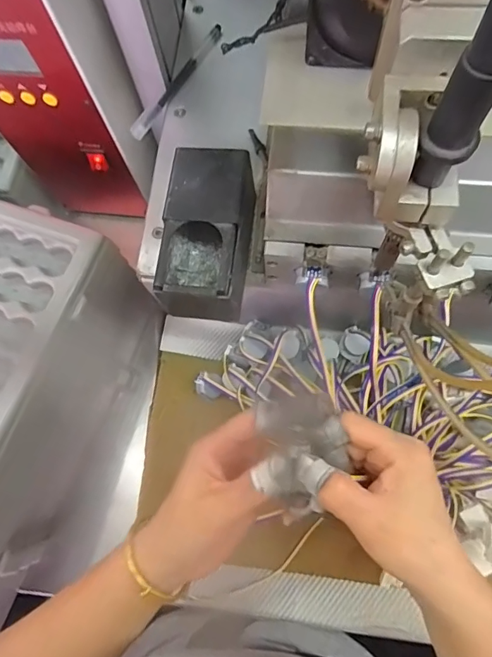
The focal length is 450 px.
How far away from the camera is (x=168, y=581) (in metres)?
0.27

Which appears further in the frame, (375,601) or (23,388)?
(375,601)

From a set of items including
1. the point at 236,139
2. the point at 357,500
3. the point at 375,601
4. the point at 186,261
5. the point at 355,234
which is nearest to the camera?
the point at 357,500

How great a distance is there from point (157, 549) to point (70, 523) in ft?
0.95

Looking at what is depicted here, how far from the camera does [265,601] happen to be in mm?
397

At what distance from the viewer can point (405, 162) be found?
0.17 m

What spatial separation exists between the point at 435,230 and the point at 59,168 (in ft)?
1.45

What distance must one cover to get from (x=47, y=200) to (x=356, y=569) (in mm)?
531

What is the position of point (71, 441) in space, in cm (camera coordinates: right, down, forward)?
(-17.7, 11.5, 45.3)

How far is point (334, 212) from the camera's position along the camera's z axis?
29.6 cm

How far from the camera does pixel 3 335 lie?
39.1 centimetres

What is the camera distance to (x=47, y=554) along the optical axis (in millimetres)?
476

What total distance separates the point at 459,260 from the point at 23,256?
1.241 ft

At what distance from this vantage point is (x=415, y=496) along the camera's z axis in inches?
9.62

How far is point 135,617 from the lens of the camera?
0.28 m

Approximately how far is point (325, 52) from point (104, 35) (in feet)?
0.62

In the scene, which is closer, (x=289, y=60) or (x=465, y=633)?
(x=465, y=633)

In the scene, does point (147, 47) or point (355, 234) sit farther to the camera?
point (147, 47)

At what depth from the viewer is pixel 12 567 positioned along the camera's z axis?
1.341ft

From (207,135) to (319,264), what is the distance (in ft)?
0.73

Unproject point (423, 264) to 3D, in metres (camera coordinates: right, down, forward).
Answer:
(0.081, -0.029, 0.204)

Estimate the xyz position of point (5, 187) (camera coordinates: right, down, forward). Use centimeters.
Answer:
(-27.3, -16.0, 50.6)

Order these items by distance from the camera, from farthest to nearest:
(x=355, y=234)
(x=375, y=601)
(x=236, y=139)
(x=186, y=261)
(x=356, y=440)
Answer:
(x=236, y=139)
(x=375, y=601)
(x=186, y=261)
(x=355, y=234)
(x=356, y=440)
